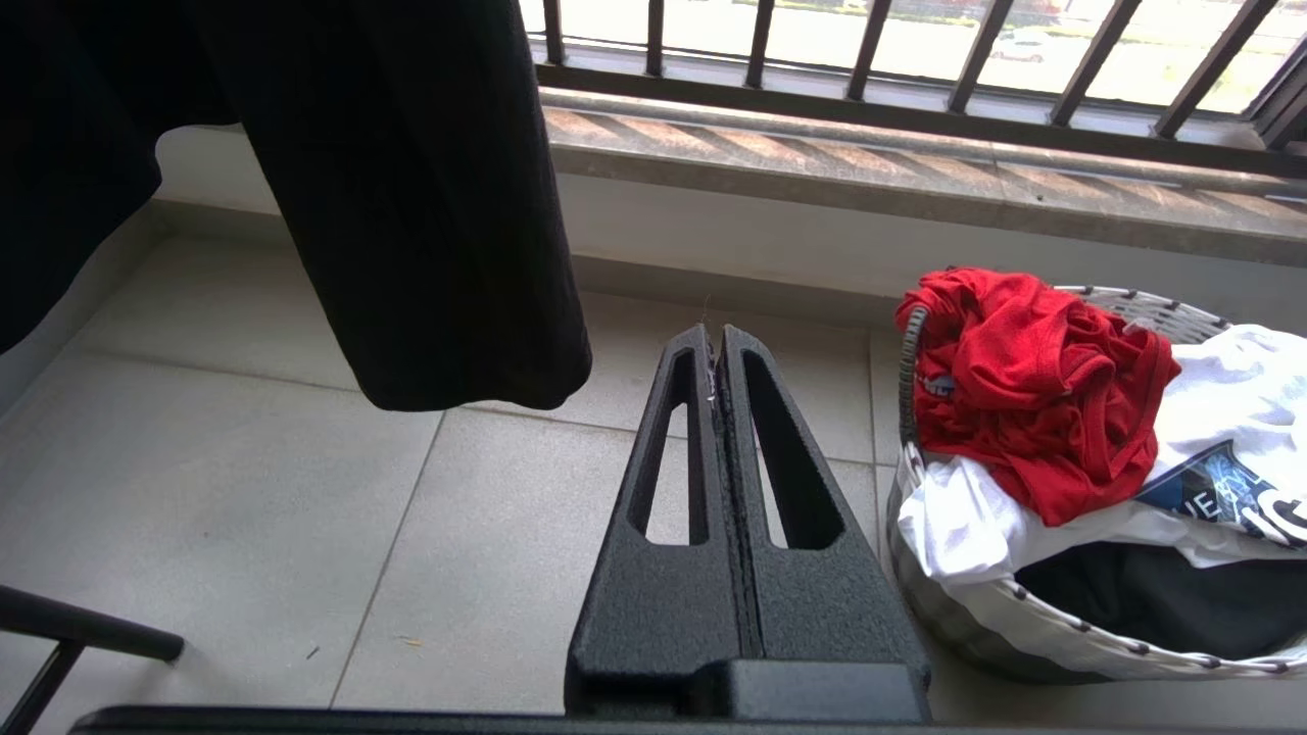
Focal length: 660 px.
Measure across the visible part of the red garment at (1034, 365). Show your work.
True size ≈ 15.6 cm
Endpoints: (988, 465), (1068, 294)
Apparent size = √((1068 − 988)² + (465 − 294)²) = 189 px
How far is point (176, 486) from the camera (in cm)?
84.5
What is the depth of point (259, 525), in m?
0.822
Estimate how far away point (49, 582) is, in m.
0.772
